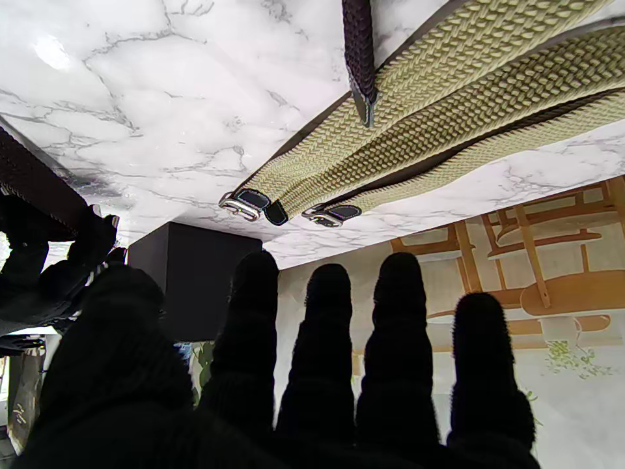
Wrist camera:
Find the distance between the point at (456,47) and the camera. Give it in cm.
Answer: About 17.4 cm.
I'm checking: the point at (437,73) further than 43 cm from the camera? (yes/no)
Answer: No.
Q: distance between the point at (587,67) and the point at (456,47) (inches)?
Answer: About 2.9 in.
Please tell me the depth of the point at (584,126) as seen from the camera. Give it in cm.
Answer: About 25.2 cm.
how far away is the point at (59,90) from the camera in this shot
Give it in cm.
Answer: About 21.2 cm.
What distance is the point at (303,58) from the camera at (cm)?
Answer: About 20.1 cm.
